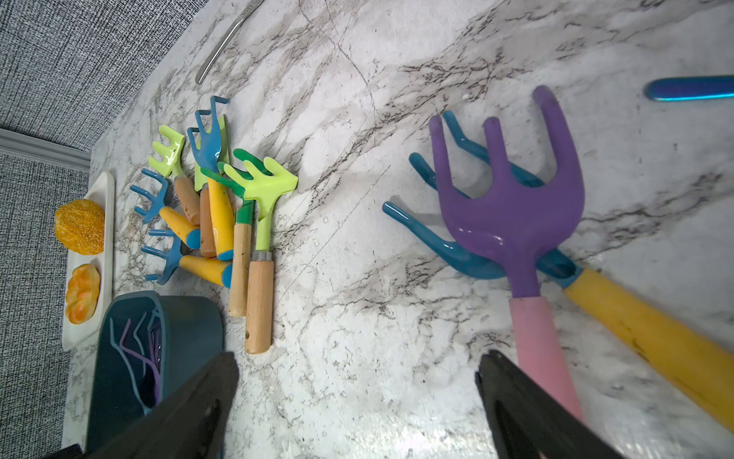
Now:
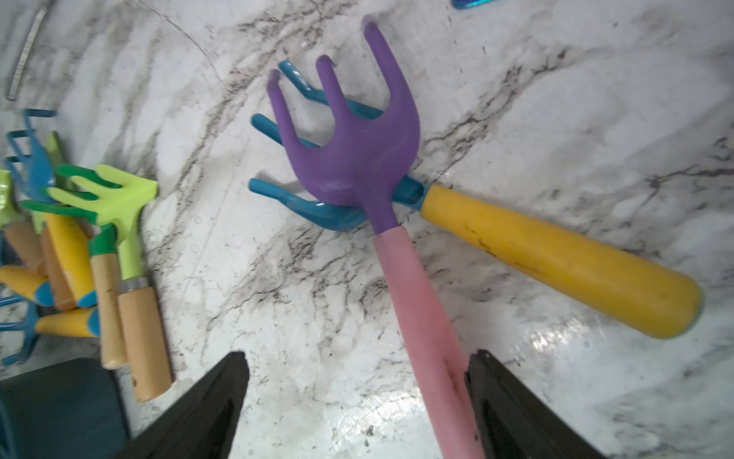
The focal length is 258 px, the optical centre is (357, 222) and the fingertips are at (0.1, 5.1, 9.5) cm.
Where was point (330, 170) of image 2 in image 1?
[478, 221]
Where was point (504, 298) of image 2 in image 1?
[639, 404]
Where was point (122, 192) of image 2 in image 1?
[270, 179]
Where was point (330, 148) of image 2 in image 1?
[482, 202]
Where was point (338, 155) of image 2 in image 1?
[490, 210]
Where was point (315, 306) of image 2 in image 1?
[419, 332]
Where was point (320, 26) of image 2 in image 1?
[487, 84]
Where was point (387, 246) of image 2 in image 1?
[527, 312]
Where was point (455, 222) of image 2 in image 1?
[608, 312]
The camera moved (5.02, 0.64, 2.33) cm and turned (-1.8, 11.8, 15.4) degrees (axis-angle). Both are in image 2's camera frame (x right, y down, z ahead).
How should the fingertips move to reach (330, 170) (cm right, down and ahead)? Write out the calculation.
Same point in image 1: (478, 221)
Lens distortion: small
With the camera's turn undone = (478, 221) rotated by (1.8, -11.8, -15.4) degrees = (414, 190)
Shift in x = 414 - 330 = 84 px
Pixels from centre = 414 - 357 = 57 px
Depth = (focal length * move right - pixels from centre * move ahead) / shift = (258 * 5.02 - 57 * 2.33) / 84 = (1295.16 - 132.81) / 84 = 1162.35 / 84 = 13.8 cm
Right of the camera = (x - centre x) * depth / focal length = (330 - 357) * 13.8 / 258 = -1.4 cm
Down from the camera = (y - centre y) * depth / focal length = (170 - 222) * 13.8 / 258 = -2.8 cm
Offset = (right, down, depth) - fingertips = (-1.4, -2.8, 13.8) - (0.1, 5.1, 9.5) = (-1.5, -7.9, 4.3) cm
Between the fingers? no
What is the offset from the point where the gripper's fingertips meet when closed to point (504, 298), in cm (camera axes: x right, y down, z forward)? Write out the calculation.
Same point in image 1: (639, 404)
Lens distortion: small
With the camera's turn undone = (639, 404) rotated by (1.8, -11.8, -15.4) degrees = (568, 302)
Shift in x = 568 - 504 = 64 px
Pixels from centre = 568 - 357 = 211 px
Depth = (focal length * move right - pixels from centre * move ahead) / shift = (258 * 5.02 - 211 * 2.33) / 64 = (1295.16 - 491.63) / 64 = 803.53 / 64 = 12.6 cm
Right of the camera ≈ 7.2 cm
Down from the camera ≈ 3.5 cm
Offset = (right, down, depth) - fingertips = (7.2, 3.5, 12.6) - (0.1, 5.1, 9.5) = (7.1, -1.6, 3.1) cm
Between the fingers? no
